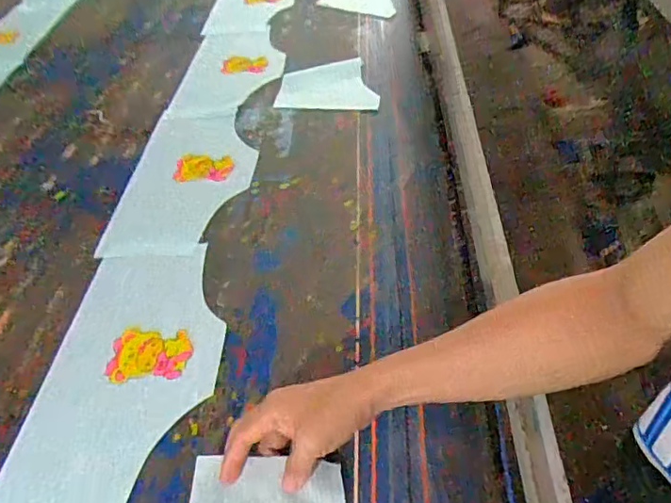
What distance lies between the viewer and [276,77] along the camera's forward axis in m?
0.993

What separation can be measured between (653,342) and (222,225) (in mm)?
528

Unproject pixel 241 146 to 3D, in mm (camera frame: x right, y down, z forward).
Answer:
(-139, -158, 833)

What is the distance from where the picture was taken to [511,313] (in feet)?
1.536

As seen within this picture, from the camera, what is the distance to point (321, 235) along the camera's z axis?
734 millimetres

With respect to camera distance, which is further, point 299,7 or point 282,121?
point 299,7

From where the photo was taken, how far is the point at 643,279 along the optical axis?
0.410m

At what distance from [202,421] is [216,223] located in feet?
0.938

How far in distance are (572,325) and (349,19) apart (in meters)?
0.937

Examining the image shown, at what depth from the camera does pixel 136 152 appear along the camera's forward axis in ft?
2.999

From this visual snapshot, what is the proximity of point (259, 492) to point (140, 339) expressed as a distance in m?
0.234

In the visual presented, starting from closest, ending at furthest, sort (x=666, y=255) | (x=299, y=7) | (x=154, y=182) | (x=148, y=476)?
(x=666, y=255), (x=148, y=476), (x=154, y=182), (x=299, y=7)

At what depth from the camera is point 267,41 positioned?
105.4 cm

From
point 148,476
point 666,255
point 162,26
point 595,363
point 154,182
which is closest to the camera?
point 666,255

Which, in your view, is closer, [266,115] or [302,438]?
[302,438]

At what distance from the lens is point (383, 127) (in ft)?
3.011

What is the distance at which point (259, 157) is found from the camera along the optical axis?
0.832m

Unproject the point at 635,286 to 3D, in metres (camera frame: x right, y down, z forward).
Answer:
(0.239, 0.028, 0.418)

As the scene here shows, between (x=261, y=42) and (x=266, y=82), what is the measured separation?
11.5 cm

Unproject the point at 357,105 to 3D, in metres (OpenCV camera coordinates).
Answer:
(0.038, -0.245, 0.916)

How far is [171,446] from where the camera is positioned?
53.3cm

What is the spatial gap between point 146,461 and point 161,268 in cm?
24.5

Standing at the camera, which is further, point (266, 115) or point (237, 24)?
point (237, 24)
